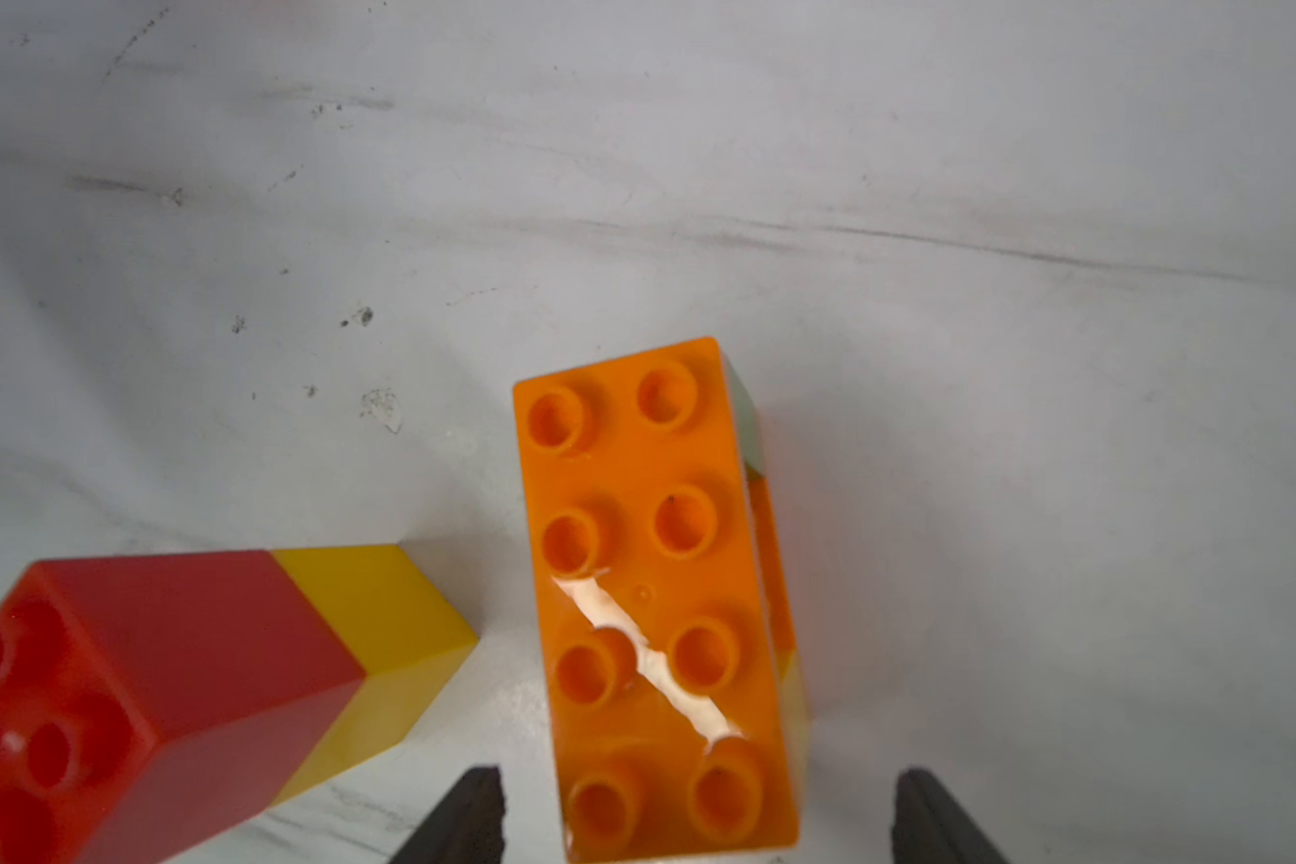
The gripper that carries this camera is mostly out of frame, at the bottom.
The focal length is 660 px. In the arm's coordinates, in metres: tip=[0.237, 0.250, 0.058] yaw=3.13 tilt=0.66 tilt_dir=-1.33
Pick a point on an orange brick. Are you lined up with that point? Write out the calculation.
Orange brick: at (661, 606)
Spot straight below the gripper: (699, 821)
Error right in the image ≈ -0.002 m
Error up in the image ≈ 0.029 m
Image right, in the arm's axes = (cos(yaw), sin(yaw)) = (cos(3.13), sin(3.13)) = (-1.000, 0.012)
Image up, in the arm's axes = (-sin(yaw), cos(yaw)) = (-0.012, -1.000)
Move = error right × image right + error up × image up = -0.002 × (-1.000, 0.012) + 0.029 × (-0.012, -1.000) = (0.002, -0.029) m
Goal = tip + move = (0.237, 0.250) + (0.002, -0.029) = (0.239, 0.221) m
Length of the move = √(0.002² + (-0.029)²) = 0.029 m
Lined up (within 0.02 m)? 0.029 ≥ 0.02, so no
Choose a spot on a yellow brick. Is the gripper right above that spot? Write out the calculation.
Yellow brick: at (407, 635)
Spot straight below the gripper: (699, 821)
Error right in the image ≈ -0.065 m
Error up in the image ≈ 0.020 m
Image right, in the arm's axes = (cos(yaw), sin(yaw)) = (cos(3.13), sin(3.13)) = (-1.000, 0.012)
Image up, in the arm's axes = (-sin(yaw), cos(yaw)) = (-0.012, -1.000)
Move = error right × image right + error up × image up = -0.065 × (-1.000, 0.012) + 0.020 × (-0.012, -1.000) = (0.065, -0.021) m
Goal = tip + move = (0.237, 0.250) + (0.065, -0.021) = (0.302, 0.229) m
Length of the move = √(0.065² + (-0.021)²) = 0.068 m
Lined up (within 0.02 m)? 0.068 ≥ 0.02, so no
